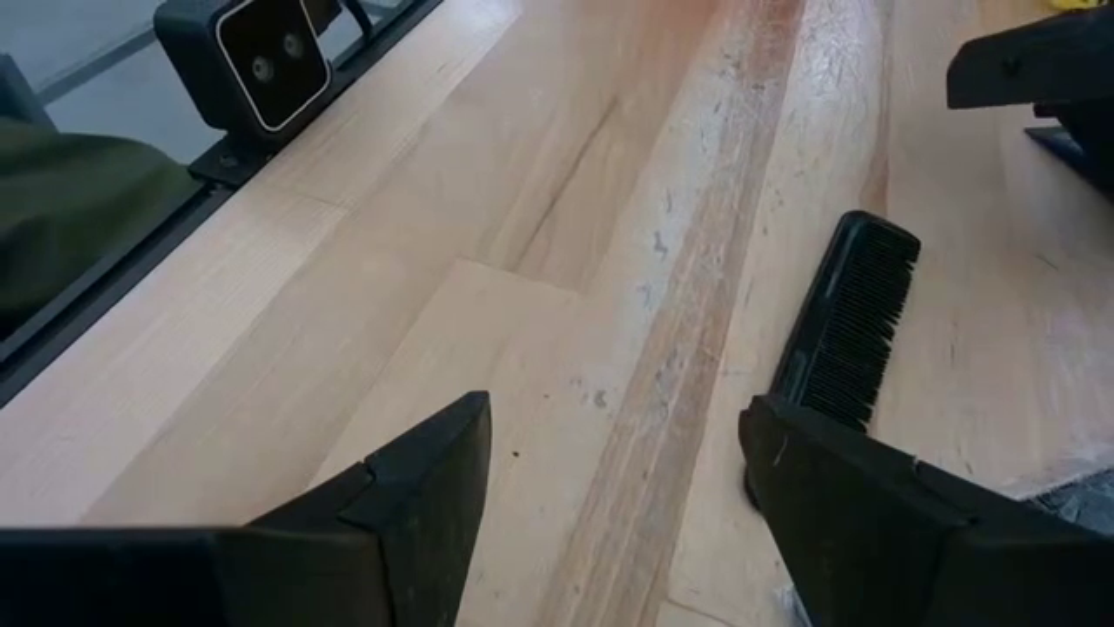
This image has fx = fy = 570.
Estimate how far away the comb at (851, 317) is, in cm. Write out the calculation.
Actual size: about 2.9 cm
Opposite edges: (806, 299), (893, 334)
Apparent size = sqrt((893 - 806)^2 + (334 - 299)^2) = 94 px
Distance from the camera = focal length * actual size / apparent size = 570 * 2.9 / 94 = 17.6 cm
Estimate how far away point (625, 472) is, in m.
0.154
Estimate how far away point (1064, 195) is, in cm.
22.8
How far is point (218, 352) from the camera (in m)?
0.171
